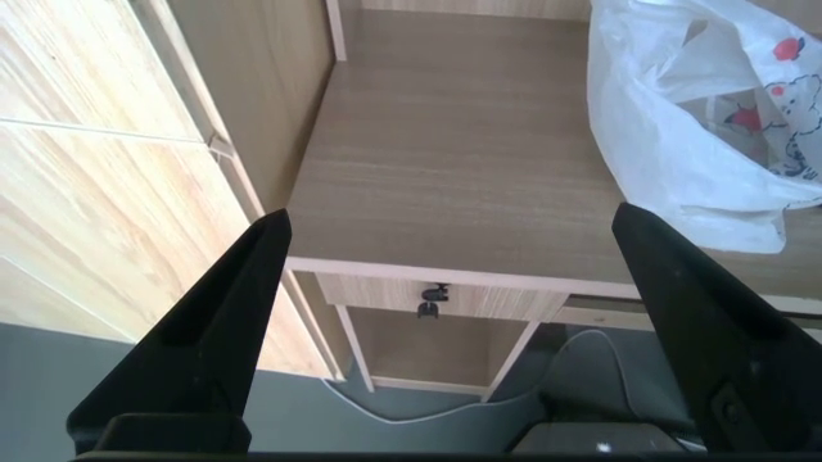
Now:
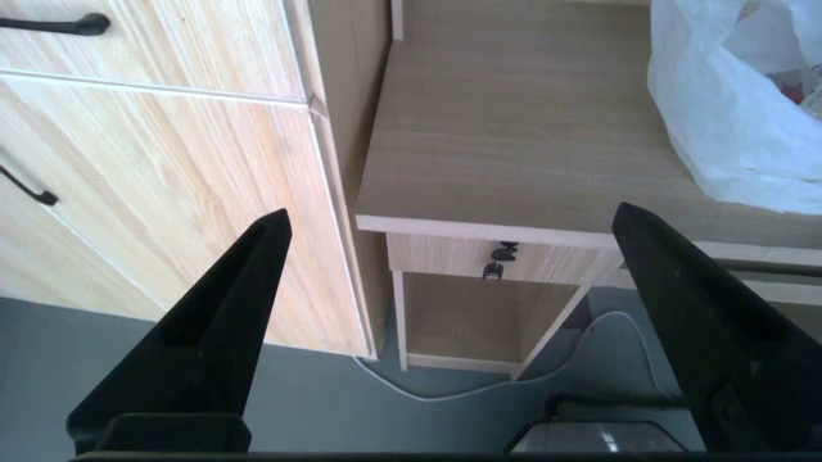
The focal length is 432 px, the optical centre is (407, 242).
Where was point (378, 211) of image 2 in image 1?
[302, 251]
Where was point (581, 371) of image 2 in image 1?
[553, 393]
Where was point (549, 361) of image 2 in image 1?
[520, 382]
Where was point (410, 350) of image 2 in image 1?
[374, 373]
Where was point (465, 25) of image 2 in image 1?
[414, 44]
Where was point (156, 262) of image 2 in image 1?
[99, 288]
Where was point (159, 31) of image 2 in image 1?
[32, 69]
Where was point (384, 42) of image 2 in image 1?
[326, 64]
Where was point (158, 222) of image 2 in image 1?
[89, 252]
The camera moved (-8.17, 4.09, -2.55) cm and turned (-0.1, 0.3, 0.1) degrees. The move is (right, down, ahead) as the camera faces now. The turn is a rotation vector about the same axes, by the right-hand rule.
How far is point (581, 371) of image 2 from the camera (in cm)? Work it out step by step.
Same point in image 1: (553, 393)
Lens distortion: small
Corrected for the turn = (553, 393) rotated by (0.1, -0.3, -0.1) degrees = (551, 392)
Parallax in x = 551 - 581 = -30 px
Pixels from centre = 551 - 407 = 144 px
Depth = (focal length * move right - pixels from centre * move ahead) / parallax = (432 * (-8.17) - 144 * (-2.55)) / (-30) = (-3529.44 - (-367.2)) / (-30) = -3162.24 / (-30) = 105.4 cm
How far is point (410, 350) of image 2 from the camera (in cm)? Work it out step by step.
Same point in image 1: (374, 373)
Lens distortion: small
Corrected for the turn = (374, 373) rotated by (0.1, -0.3, -0.1) degrees = (372, 372)
Parallax in x = 372 - 410 = -38 px
Pixels from centre = 372 - 407 = -35 px
Depth = (focal length * move right - pixels from centre * move ahead) / parallax = (432 * (-8.17) - (-35) * (-2.55)) / (-38) = (-3529.44 - 89.25) / (-38) = -3618.69 / (-38) = 95.2 cm
